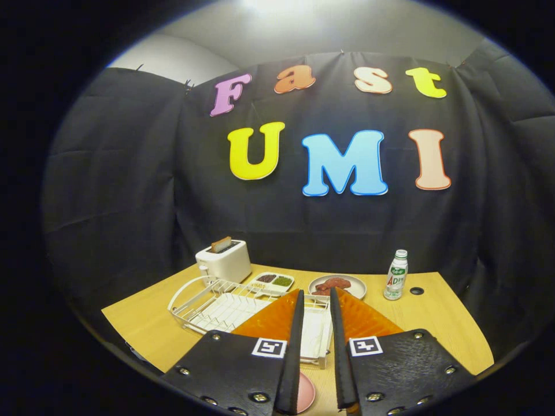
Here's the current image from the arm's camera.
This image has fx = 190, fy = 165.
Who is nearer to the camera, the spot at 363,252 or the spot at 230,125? The spot at 363,252.
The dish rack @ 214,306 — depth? 50.4 cm.
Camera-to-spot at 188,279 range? 71.5 cm.
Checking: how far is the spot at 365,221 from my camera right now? 67.7 cm.
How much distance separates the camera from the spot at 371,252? 67.6 cm.
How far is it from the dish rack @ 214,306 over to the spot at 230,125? 91.3 cm.
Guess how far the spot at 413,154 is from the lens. 57.2 cm.
